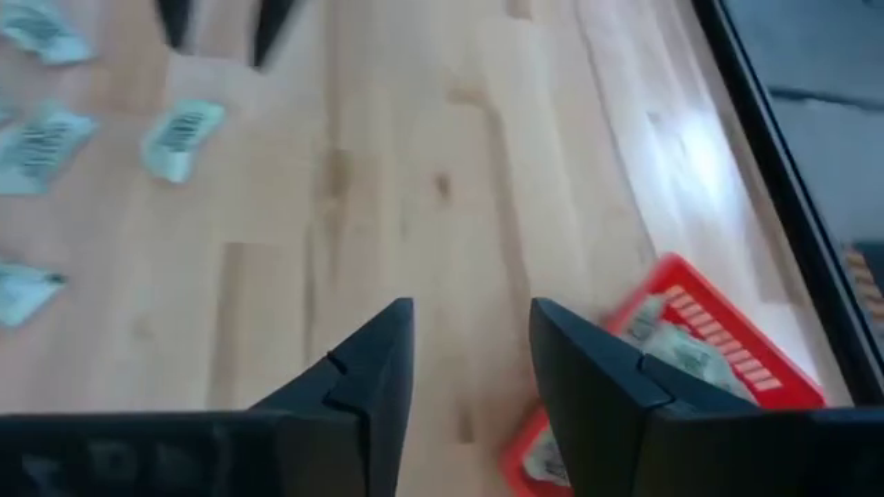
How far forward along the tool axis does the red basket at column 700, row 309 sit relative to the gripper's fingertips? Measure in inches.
4.9
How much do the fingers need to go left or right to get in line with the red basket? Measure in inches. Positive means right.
+5.3
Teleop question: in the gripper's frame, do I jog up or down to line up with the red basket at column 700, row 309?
down
